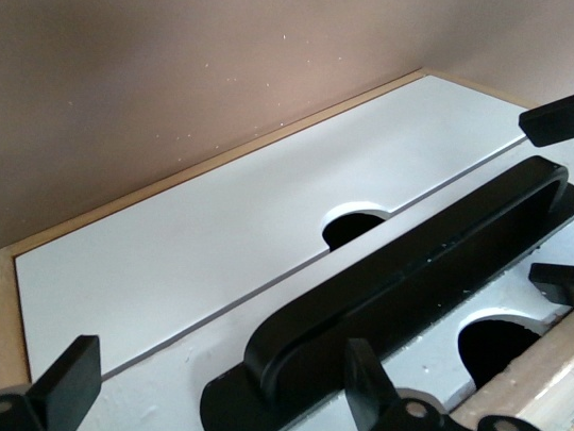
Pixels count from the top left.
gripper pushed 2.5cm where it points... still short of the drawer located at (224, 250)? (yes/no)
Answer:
yes
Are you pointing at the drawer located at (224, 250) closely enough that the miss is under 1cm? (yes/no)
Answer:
no
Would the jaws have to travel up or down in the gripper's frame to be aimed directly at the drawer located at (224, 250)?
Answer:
up
